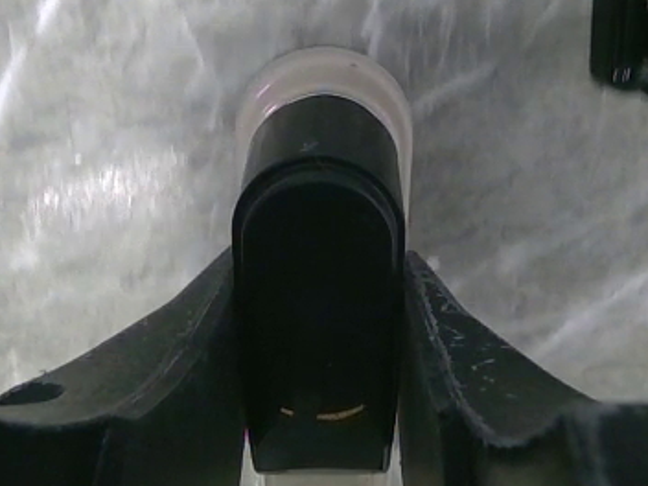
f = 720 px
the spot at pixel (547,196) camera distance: 0.163m
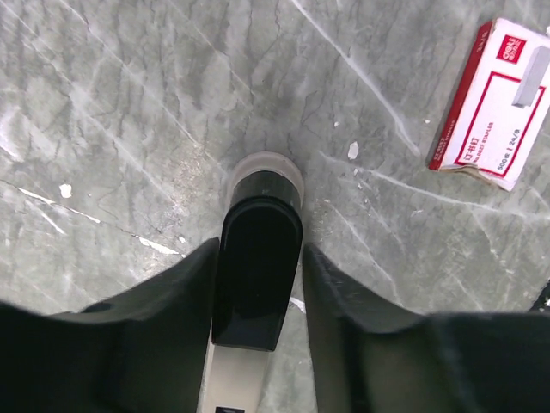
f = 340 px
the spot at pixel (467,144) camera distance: 0.154m
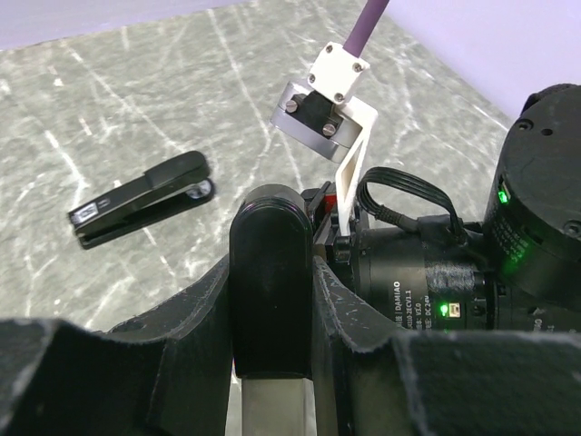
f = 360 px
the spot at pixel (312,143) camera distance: 0.163m
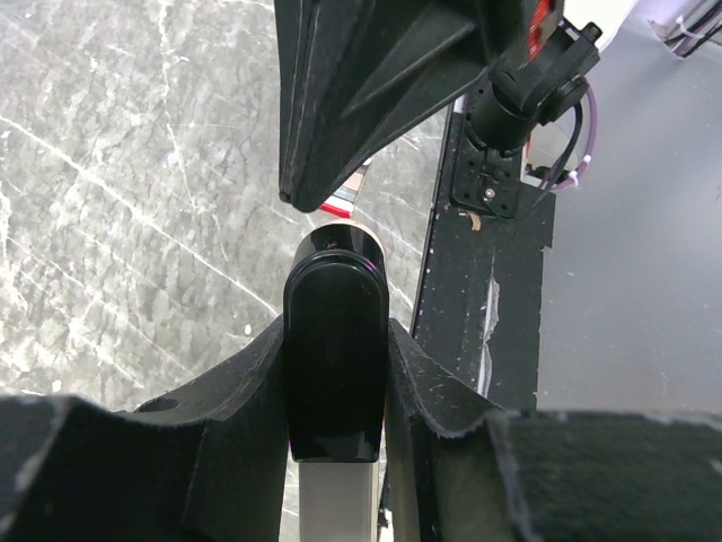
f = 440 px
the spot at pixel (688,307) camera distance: 0.447m
